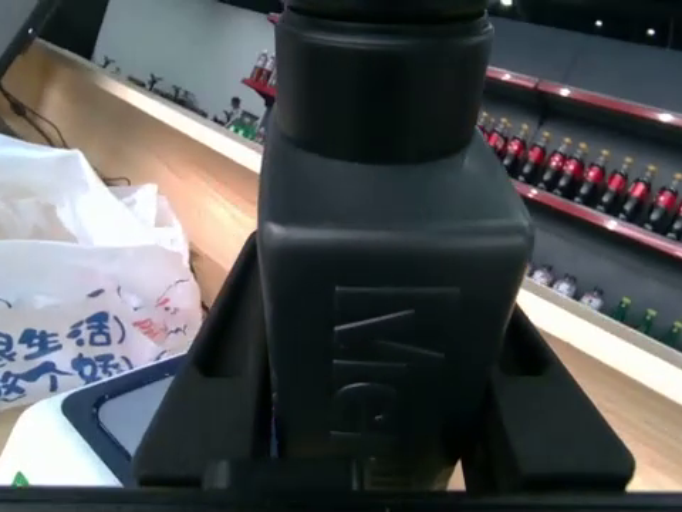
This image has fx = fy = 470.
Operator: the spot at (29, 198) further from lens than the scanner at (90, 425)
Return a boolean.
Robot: True
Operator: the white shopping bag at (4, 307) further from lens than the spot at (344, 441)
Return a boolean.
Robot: True
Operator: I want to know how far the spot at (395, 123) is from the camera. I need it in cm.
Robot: 6.5 centimeters.
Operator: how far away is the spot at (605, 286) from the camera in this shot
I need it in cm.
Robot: 175.9 centimeters.
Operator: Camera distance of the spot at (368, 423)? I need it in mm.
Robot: 81 millimeters.
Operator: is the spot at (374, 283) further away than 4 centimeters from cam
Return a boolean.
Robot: True
